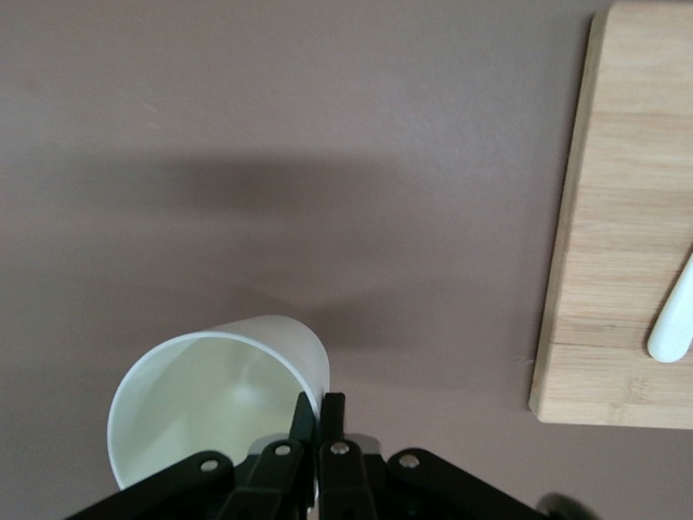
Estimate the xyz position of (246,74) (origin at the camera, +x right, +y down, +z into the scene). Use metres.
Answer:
(-0.056, -0.103, 0.229)

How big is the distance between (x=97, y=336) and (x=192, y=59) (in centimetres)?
18.0

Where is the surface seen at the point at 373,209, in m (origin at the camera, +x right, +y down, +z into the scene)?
(0.014, -0.030, 0.246)

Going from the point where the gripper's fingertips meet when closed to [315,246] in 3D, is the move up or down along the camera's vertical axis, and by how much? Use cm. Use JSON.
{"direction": "up", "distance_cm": 6.9}

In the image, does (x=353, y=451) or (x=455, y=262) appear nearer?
(x=353, y=451)

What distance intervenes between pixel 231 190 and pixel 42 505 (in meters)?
0.268

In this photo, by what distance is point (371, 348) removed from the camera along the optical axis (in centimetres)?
26.6

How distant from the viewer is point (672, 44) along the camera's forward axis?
210 mm

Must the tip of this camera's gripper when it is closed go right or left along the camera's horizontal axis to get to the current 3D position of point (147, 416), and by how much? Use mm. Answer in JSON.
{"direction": "left", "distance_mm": 71}

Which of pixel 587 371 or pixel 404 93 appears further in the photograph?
pixel 587 371

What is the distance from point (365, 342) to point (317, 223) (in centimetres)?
8.1

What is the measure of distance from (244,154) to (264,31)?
0.066m

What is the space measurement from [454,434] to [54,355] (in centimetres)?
26.8

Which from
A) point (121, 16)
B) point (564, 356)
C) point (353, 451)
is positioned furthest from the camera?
point (564, 356)

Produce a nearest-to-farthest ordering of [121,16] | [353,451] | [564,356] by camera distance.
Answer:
[353,451]
[121,16]
[564,356]

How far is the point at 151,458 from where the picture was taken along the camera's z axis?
0.167 meters

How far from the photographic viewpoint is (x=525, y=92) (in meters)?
0.229

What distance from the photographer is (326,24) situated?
8.75 inches

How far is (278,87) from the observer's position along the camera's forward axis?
9.05 inches

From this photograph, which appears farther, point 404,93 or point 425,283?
point 425,283

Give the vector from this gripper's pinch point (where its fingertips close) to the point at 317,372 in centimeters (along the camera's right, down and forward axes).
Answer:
(-0.2, -1.4, 0.9)

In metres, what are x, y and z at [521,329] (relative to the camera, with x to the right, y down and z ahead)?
(0.108, 0.043, 0.263)

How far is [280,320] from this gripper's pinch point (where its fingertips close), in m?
0.074

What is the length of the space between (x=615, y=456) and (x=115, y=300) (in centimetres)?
34.7

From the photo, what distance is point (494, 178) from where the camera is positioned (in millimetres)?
241

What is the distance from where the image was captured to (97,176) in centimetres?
24.2

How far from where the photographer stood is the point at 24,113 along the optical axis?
234 millimetres
